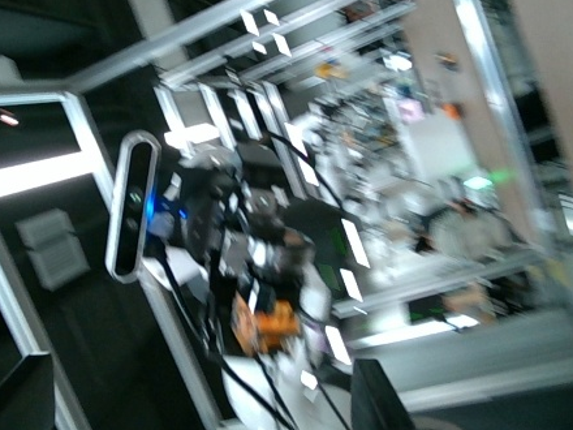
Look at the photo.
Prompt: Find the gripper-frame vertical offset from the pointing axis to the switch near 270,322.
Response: Down: 2.6 in.

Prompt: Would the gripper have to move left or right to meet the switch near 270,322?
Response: Right.

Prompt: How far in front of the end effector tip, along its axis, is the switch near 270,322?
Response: 7.9 in.

